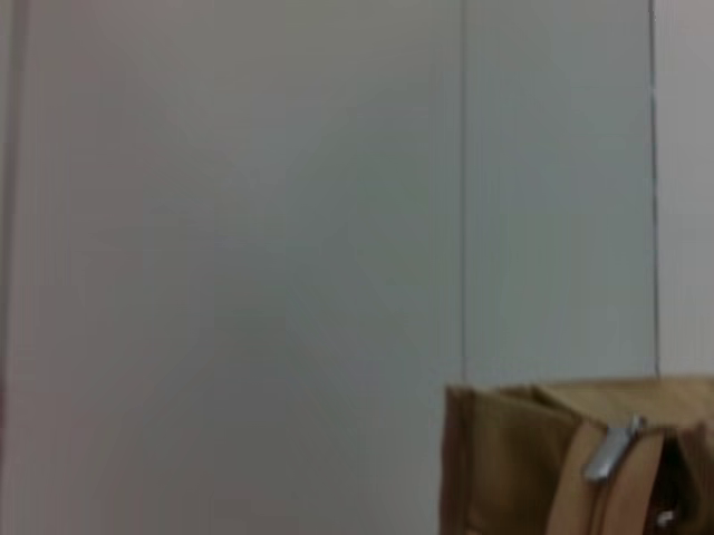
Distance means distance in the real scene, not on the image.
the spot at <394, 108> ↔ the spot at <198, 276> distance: 229 millimeters.
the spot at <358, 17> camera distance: 551 millimeters.
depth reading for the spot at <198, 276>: 469 millimeters.
